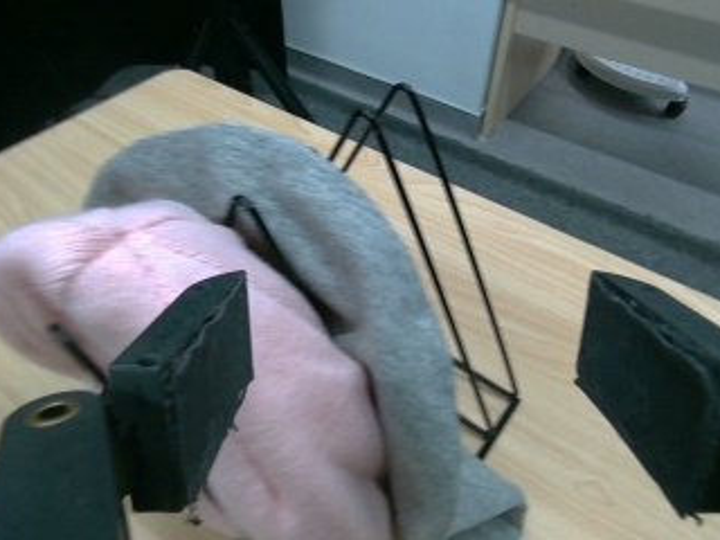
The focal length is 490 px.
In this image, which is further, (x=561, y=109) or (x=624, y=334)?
(x=561, y=109)

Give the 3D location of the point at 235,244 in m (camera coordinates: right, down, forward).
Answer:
(-0.037, -0.008, 0.148)

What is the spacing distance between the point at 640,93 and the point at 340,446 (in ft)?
5.776

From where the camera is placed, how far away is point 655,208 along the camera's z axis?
49.82 inches

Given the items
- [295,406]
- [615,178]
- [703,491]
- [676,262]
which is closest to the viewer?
[703,491]

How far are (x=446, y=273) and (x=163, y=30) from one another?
5.013 ft

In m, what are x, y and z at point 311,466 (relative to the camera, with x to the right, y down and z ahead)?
(-0.013, 0.052, 0.129)

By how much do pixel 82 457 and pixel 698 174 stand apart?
1.661 m

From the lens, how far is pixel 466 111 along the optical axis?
1.445m

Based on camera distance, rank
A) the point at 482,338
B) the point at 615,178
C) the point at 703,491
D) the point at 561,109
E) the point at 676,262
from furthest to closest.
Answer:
the point at 561,109
the point at 615,178
the point at 676,262
the point at 482,338
the point at 703,491

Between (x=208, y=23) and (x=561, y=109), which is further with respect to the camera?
(x=561, y=109)

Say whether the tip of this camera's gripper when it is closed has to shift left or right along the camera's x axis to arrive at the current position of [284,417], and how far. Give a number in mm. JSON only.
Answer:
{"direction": "left", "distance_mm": 31}

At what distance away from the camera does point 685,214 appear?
1247 mm

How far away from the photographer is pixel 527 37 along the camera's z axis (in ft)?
4.446

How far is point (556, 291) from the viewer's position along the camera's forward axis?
0.356 metres

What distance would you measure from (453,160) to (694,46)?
2.011 feet

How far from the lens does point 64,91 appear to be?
55.00 inches

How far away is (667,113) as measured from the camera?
60.66 inches

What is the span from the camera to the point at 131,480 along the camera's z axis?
6.6cm

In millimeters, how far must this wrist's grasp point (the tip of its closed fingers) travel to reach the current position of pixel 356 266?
44

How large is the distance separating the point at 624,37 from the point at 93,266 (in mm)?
1309

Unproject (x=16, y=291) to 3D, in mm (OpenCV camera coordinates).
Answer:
(-85, 5, 123)

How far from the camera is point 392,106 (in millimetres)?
1564

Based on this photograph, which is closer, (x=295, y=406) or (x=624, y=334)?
(x=624, y=334)

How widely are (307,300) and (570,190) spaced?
1316mm

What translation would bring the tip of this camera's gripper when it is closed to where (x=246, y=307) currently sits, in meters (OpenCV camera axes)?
(-0.034, 0.001, -0.018)

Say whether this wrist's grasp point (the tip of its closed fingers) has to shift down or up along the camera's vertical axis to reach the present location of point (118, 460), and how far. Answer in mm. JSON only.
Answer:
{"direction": "down", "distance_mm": 17}
